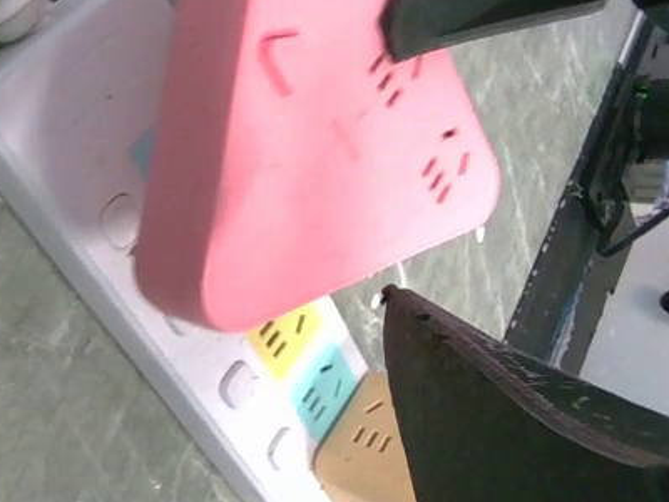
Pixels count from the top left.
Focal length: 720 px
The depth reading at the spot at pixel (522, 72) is 48.3 cm.
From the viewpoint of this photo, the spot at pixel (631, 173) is 59.0 cm away.
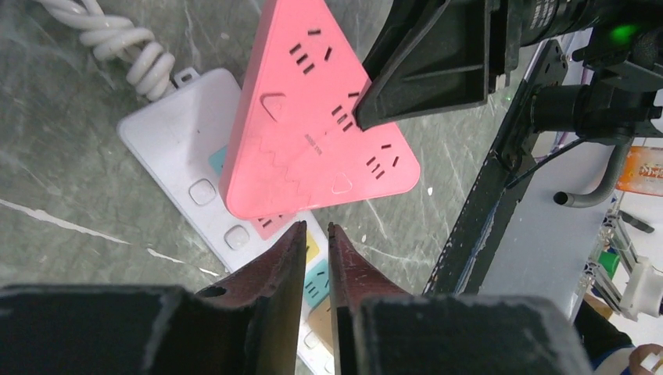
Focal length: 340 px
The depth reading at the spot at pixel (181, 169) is 21.5 cm.
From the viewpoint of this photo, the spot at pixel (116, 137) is 21.7 cm away.
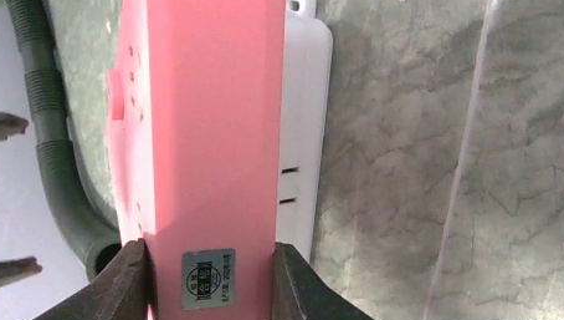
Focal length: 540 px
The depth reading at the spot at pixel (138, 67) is 12.0 cm.
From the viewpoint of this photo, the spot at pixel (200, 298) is 13.0 cm away.
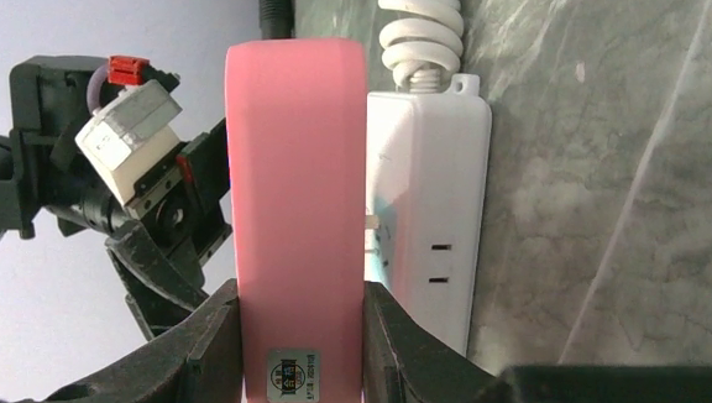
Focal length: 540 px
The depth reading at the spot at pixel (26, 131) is 35.2 cm.
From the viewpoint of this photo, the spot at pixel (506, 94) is 19.1 cm away.
